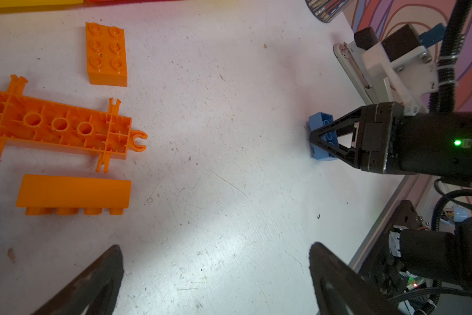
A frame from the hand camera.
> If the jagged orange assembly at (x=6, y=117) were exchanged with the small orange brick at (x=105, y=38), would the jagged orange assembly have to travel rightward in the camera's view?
yes
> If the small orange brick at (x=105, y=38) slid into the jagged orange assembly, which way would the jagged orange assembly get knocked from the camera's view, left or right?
left
